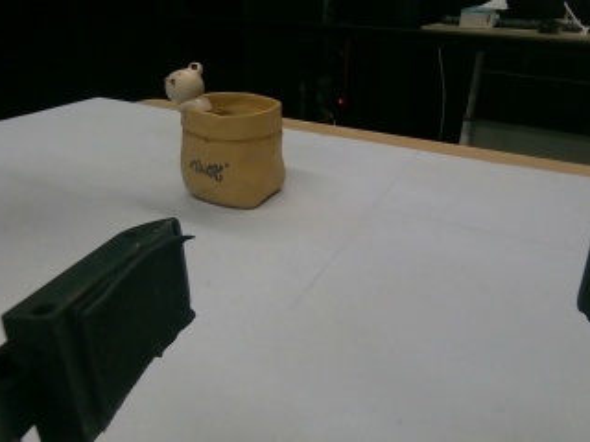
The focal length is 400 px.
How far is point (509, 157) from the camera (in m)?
0.500
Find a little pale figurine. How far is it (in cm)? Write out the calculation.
Position in the image: (183, 81)
Edges: (181, 69), (190, 107)
Size in pixels = √((190 - 181)² + (107 - 69)²) = 39 px
Actual size ≈ 2.7 cm
Depth = focal length × actual size / size in pixels = 400 × 2.7 / 39 = 27.7 cm
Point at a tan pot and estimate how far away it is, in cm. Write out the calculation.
Position in the image: (231, 133)
Edges: (181, 150), (281, 150)
Size in pixels = 281 - 181 = 100 px
Actual size ≈ 7.8 cm
Depth = focal length × actual size / size in pixels = 400 × 7.8 / 100 = 31.2 cm
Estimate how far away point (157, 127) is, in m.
0.499
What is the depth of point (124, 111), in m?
0.556
